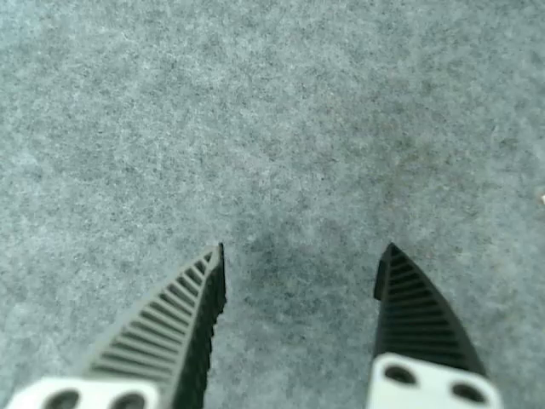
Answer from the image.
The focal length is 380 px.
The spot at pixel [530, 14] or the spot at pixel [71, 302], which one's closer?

The spot at pixel [71, 302] is closest.

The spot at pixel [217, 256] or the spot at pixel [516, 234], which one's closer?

The spot at pixel [217, 256] is closest.

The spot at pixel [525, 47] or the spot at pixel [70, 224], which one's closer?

The spot at pixel [70, 224] is closest.

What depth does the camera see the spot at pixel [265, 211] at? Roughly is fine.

Estimated at 6 inches.

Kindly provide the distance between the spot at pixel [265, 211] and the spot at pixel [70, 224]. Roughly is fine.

Somewhere around 3 inches.

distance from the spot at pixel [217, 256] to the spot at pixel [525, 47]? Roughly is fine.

It's about 7 inches.

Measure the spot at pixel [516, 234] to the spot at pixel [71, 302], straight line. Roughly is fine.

Approximately 7 inches.

